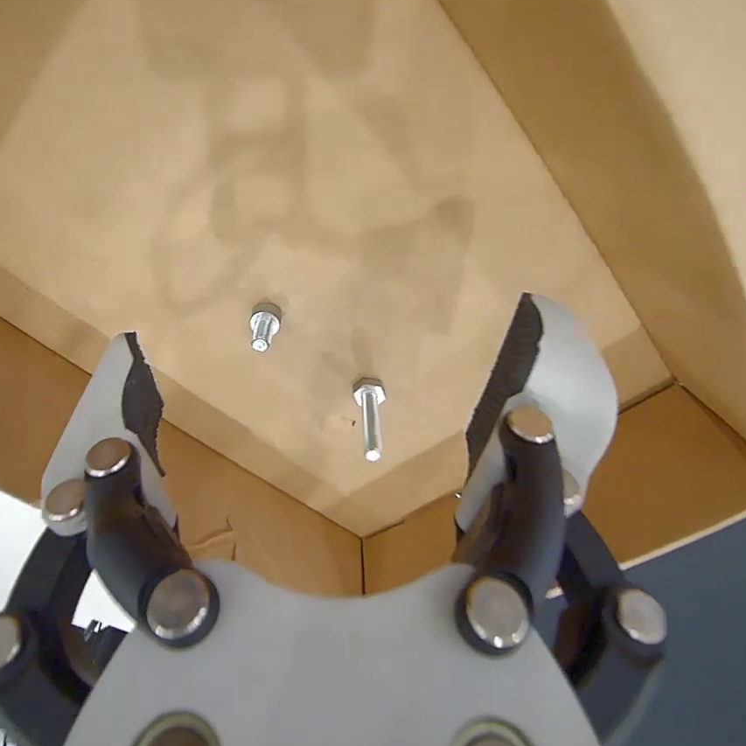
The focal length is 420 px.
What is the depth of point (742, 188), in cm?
8.3
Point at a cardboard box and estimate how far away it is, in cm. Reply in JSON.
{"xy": [385, 107], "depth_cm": 13.5}
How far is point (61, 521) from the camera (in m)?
0.076
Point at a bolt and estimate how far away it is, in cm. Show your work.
Location: (369, 393)
Edges: (366, 377), (381, 456)
Size in the image = √((381 − 366)² + (456 − 377)²) = 80 px
Physical size ≈ 3.6 cm
Distance from the camera = focal length × physical size / size in the image = 420 × 3.6 / 80 = 18.9 cm
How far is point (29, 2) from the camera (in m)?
0.118
